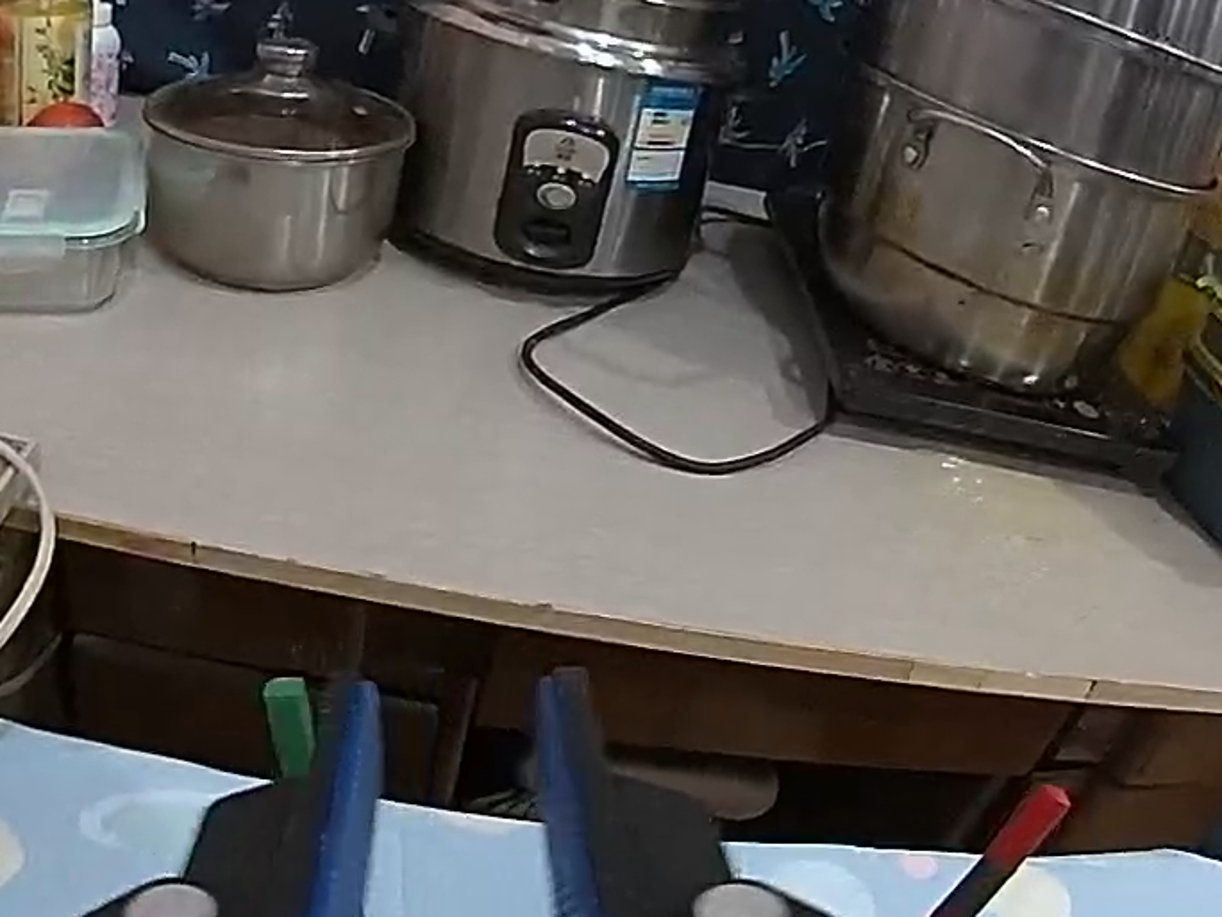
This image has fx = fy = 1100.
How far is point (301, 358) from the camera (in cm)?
66.5
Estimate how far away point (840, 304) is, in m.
0.744
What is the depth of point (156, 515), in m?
0.516
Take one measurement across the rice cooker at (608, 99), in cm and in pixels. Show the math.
Actual span ≈ 22.4 cm
Edges: (406, 74), (724, 114)
Apparent span = √((724 − 406)² + (114 − 74)²) = 321 px
